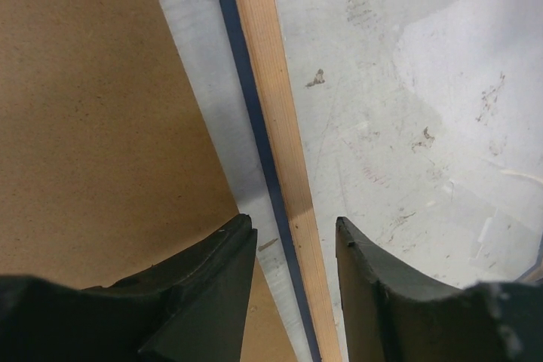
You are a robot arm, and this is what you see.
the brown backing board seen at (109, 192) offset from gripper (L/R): left 0.073 metres
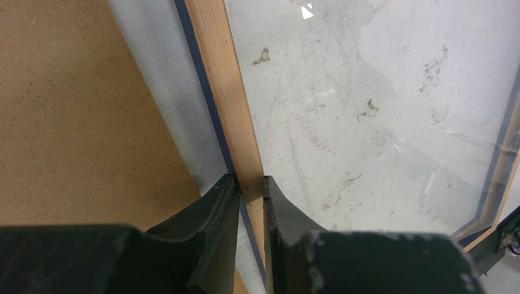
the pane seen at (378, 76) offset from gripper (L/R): right 0.087 metres
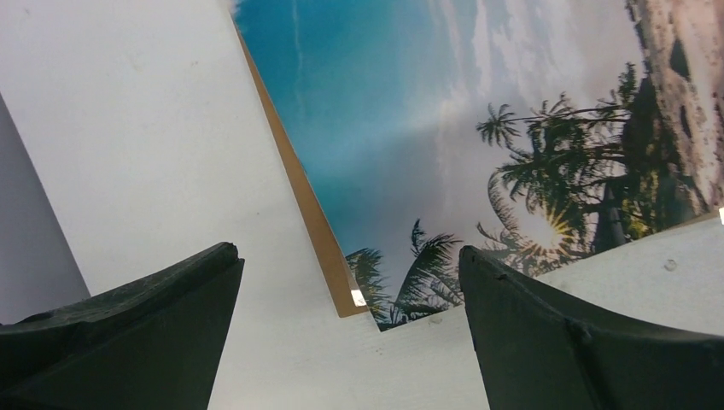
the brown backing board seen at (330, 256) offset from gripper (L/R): left 0.013 metres
